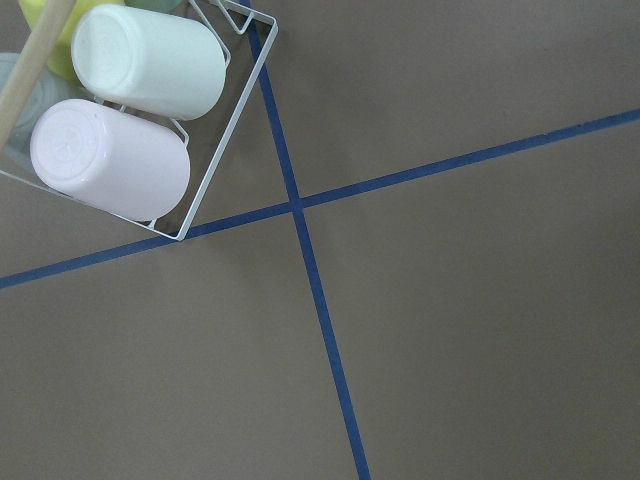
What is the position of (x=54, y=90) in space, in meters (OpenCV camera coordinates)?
(-0.170, -0.098, 0.297)

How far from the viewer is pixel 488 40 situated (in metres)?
0.431

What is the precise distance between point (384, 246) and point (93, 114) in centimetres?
25.2

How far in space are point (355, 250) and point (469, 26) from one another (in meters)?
0.235

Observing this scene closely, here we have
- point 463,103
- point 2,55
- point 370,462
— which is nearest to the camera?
point 2,55

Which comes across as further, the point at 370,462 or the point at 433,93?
the point at 433,93

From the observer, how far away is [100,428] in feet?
1.376

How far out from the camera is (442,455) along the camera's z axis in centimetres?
39.7

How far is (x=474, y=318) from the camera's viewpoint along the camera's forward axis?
1.335 ft

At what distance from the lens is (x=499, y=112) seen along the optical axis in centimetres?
42.4

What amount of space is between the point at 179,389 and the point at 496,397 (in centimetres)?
27.8

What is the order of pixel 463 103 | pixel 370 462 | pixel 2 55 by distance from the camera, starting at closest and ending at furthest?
1. pixel 2 55
2. pixel 370 462
3. pixel 463 103

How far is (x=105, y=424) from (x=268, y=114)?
12.62 inches

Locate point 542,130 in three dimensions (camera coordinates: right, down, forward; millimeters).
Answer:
(200, -101, 419)

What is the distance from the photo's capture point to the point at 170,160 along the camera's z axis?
325 mm

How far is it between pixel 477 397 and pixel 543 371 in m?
0.061

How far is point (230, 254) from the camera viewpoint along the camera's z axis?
0.427 m

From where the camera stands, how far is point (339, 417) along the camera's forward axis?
40.6 cm

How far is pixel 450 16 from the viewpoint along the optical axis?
436mm

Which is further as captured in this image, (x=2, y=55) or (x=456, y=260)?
(x=456, y=260)

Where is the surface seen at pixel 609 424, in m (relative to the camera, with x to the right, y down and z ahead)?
(0.244, 0.154, 0.391)

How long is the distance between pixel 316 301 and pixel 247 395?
103mm

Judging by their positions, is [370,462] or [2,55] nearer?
[2,55]
